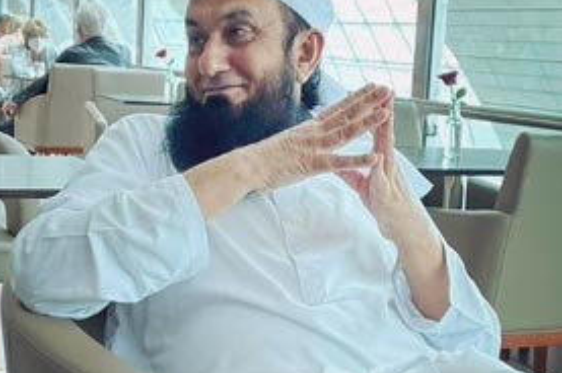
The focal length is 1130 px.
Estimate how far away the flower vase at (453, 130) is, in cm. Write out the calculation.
Edges: (454, 101), (454, 159)
Actual size: about 19.5 cm
Apparent size = 159 - 101 = 58 px
Distance = focal length * actual size / apparent size = 1130 * 19.5 / 58 = 379.9 cm
